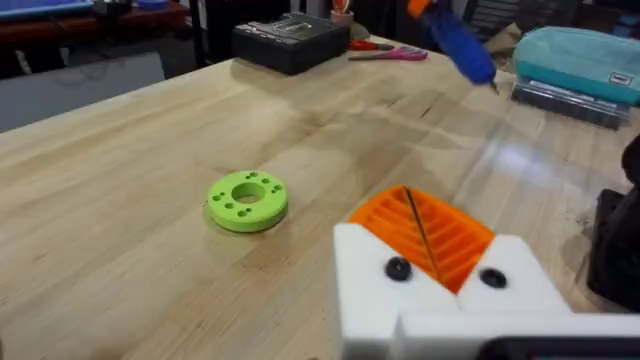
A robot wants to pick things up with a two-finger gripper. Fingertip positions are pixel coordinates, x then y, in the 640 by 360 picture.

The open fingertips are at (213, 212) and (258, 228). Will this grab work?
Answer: No

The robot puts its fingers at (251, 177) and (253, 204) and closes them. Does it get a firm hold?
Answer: Yes

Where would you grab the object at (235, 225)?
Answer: [[244, 202], [245, 243]]

